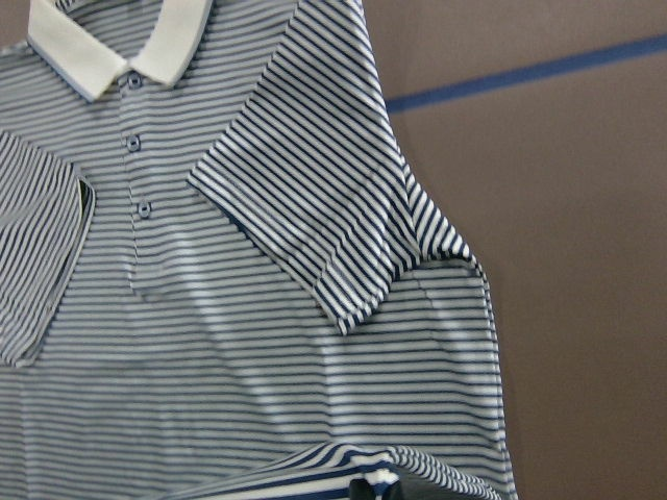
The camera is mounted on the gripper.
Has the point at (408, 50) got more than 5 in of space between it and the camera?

Yes

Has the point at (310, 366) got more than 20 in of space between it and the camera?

No

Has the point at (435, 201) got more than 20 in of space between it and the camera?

No

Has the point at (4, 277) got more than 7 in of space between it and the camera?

Yes

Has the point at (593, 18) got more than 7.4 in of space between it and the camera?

Yes

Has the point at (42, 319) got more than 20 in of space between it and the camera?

No

